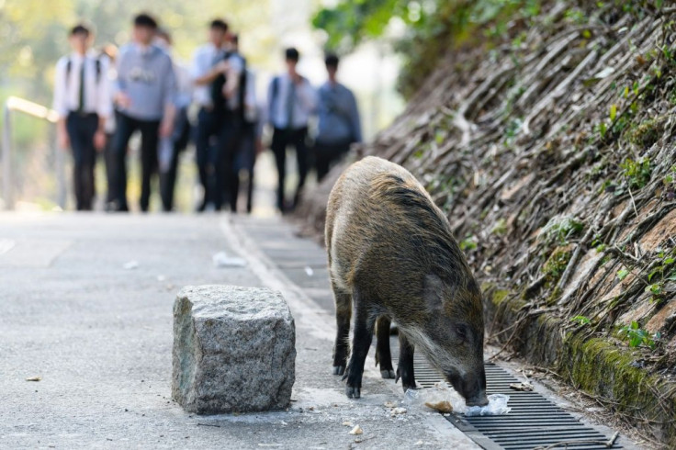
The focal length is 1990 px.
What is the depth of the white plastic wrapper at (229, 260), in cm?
1714.1
